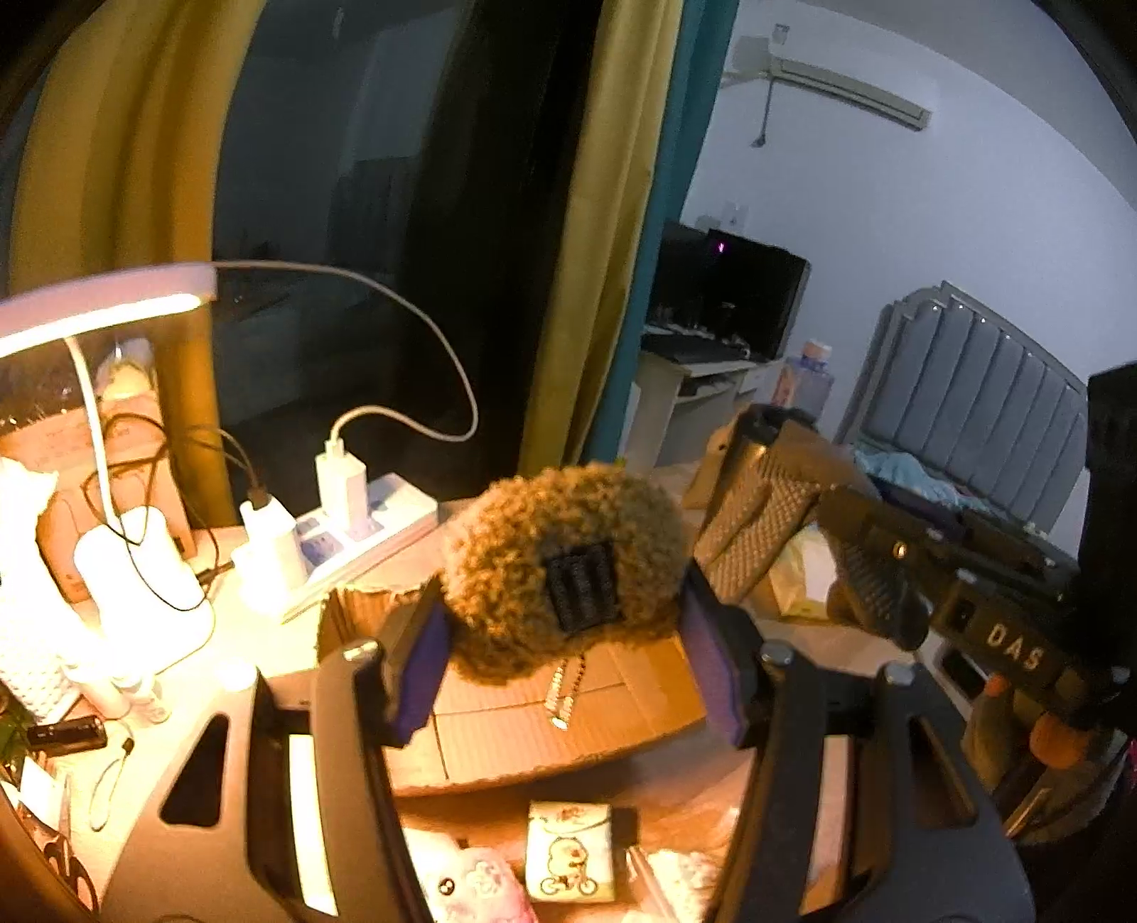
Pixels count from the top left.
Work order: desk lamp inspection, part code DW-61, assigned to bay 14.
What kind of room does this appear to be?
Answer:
It looks like a bedroom, with a bed and a desk in the background.
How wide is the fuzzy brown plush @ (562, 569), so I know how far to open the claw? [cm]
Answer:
5.9 centimetres.
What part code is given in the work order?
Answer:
DW-61
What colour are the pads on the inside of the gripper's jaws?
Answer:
The pads are purple.
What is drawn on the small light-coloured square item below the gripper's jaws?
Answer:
A cartoon character on a bicycle
